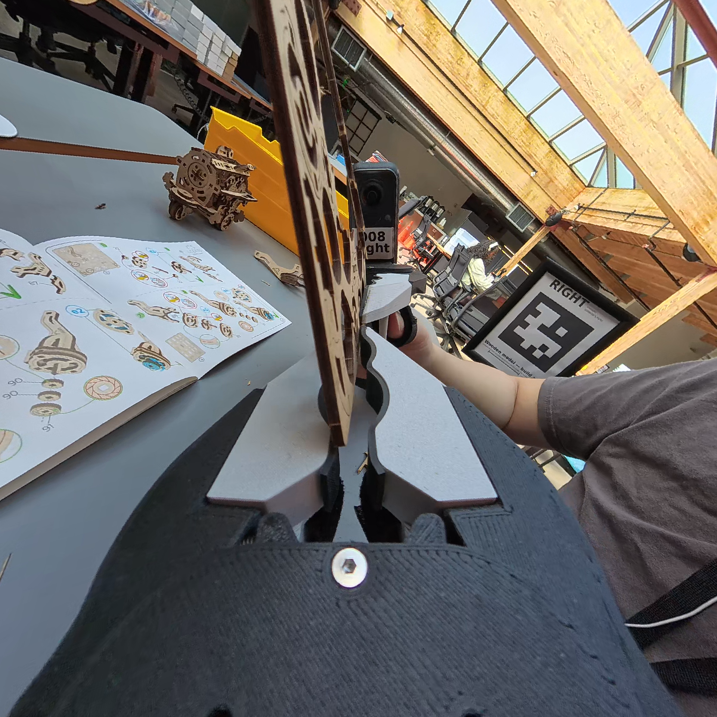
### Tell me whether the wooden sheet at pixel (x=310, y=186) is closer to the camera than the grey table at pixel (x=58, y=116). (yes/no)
yes

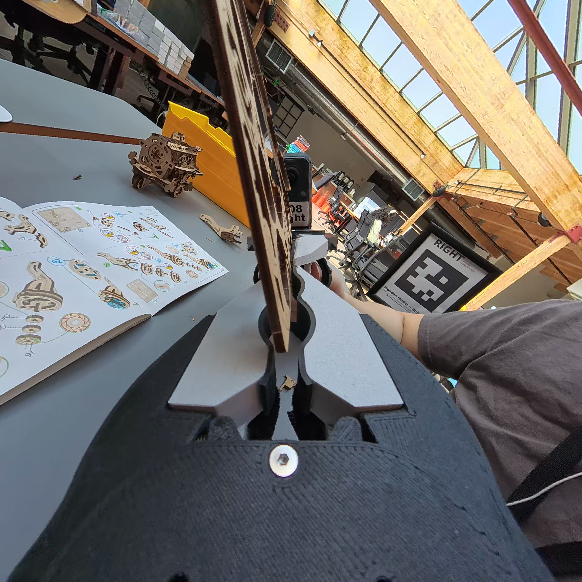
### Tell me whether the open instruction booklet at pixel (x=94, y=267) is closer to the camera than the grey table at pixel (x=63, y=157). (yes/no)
yes

